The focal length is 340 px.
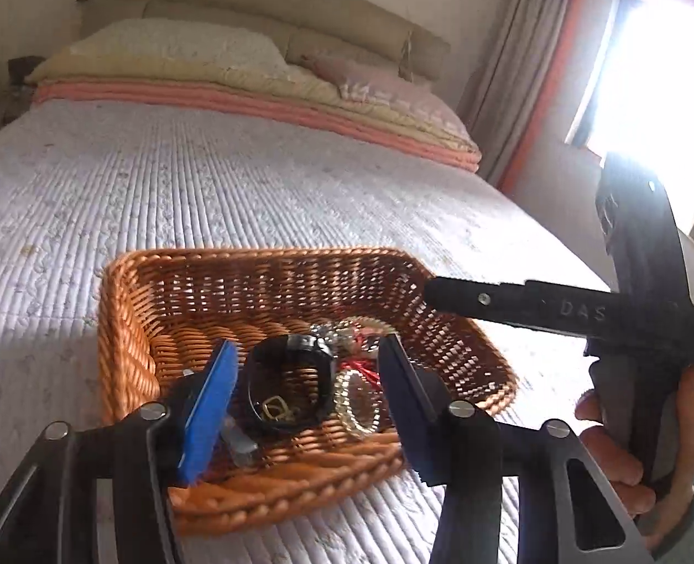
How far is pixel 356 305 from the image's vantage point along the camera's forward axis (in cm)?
33.3

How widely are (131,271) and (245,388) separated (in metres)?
0.111

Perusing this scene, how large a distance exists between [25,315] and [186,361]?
149mm

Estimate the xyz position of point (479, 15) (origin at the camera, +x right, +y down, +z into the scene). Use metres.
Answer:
(0.933, -1.689, 1.587)

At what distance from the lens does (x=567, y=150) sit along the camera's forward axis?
1515 mm

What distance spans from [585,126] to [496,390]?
79.09 inches

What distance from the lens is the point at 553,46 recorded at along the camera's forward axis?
1.358 m

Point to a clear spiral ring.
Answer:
(356, 407)

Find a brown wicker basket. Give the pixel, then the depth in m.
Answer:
(132, 338), 0.174 m

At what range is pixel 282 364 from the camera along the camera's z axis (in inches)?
8.10

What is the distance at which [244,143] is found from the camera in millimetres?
666

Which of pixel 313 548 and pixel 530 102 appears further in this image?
pixel 530 102

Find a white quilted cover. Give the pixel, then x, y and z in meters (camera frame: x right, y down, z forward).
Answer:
(33, 205), at (-0.368, -0.085, 0.267)

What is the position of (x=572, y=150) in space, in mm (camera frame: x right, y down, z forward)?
(1282, -693, 1486)

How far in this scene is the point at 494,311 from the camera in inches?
5.84

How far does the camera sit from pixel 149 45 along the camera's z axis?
0.678m

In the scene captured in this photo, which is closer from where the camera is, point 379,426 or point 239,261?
point 379,426

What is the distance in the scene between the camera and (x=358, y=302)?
1.093ft

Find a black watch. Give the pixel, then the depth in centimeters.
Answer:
(290,387), 21.2 centimeters

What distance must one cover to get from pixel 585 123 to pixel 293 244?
199.5cm

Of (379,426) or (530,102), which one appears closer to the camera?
(379,426)
